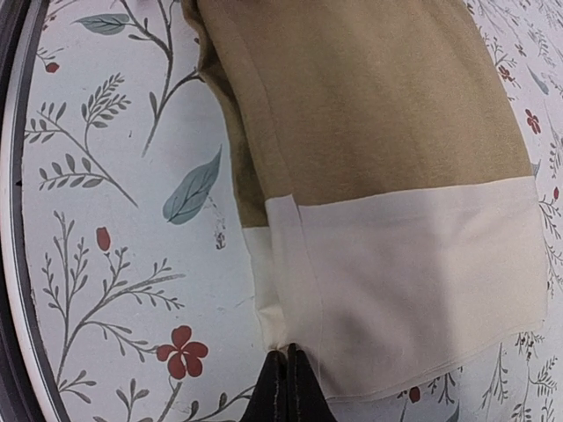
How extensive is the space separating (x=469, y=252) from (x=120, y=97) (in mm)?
158

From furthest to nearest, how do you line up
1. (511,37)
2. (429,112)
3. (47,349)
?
(511,37) → (429,112) → (47,349)

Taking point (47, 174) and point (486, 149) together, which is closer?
point (47, 174)

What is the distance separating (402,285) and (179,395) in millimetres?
91

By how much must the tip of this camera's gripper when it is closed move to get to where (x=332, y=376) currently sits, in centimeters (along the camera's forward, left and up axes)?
(0.4, -1.7, -0.9)

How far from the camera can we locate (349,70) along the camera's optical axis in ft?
0.376

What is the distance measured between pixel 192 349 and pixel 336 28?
0.471ft

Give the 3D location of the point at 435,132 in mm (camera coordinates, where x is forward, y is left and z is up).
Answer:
(115, -66, 33)

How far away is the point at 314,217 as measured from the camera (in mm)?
105

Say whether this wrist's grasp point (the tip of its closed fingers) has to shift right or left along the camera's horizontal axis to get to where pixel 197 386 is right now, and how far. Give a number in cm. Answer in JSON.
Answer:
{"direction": "left", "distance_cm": 3.1}

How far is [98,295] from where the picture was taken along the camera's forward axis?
90 millimetres

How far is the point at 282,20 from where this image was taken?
115 millimetres

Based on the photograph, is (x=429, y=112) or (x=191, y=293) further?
(x=429, y=112)

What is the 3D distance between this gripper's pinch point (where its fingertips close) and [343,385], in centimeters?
2.5

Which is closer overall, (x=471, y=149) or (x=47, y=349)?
(x=47, y=349)

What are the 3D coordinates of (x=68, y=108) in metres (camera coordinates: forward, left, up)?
(0.098, 0.090, 0.042)

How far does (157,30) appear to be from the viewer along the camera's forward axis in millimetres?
110

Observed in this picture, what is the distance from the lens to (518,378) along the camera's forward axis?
110 millimetres

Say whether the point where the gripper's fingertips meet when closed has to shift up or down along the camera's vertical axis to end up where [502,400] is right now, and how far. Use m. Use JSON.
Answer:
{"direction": "down", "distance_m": 0.049}

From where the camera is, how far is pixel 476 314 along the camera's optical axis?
10.8 centimetres

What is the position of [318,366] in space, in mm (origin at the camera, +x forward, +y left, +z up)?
(97, -13, -56)

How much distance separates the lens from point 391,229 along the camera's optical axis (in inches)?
4.22

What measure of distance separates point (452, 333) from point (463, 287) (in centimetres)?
2.0

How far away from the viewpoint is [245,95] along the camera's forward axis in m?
0.107

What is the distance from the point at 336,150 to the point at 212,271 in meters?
0.062

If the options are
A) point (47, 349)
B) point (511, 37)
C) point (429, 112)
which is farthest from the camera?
point (511, 37)

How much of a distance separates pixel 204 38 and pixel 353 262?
0.109 meters
